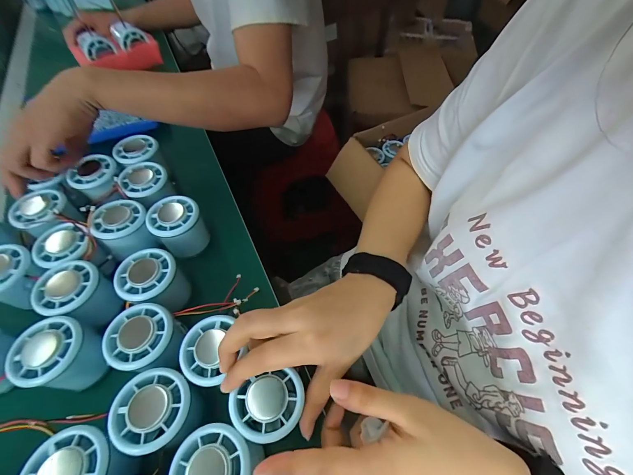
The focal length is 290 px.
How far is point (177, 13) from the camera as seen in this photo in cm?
81.5

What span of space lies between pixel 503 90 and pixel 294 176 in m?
0.782

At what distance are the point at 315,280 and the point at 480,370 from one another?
0.283 m

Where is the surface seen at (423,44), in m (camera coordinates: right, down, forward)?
(0.461, -0.827, 1.250)

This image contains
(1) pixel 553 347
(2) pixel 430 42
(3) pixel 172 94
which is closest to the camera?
(1) pixel 553 347

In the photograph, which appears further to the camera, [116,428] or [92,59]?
[92,59]

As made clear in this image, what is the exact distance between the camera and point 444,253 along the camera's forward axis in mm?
267

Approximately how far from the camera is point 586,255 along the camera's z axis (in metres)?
0.169

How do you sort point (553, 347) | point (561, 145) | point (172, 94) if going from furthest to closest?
point (172, 94) > point (553, 347) > point (561, 145)

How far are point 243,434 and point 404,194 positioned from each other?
0.279 meters

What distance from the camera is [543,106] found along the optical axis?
0.615ft

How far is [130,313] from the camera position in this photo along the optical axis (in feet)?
0.882

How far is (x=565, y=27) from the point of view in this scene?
17.4cm

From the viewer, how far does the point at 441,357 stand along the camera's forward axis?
0.304 meters

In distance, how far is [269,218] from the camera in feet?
3.438

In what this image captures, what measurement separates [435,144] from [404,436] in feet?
0.857

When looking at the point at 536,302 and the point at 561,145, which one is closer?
the point at 561,145

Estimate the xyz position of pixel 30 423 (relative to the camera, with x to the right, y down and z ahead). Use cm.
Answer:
(-22.1, 14.4, 22.6)

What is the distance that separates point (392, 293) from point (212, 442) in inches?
7.30

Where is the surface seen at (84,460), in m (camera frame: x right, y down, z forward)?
(-0.164, 0.158, 0.207)

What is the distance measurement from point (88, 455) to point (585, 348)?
1.118 ft

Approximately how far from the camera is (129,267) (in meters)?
0.294
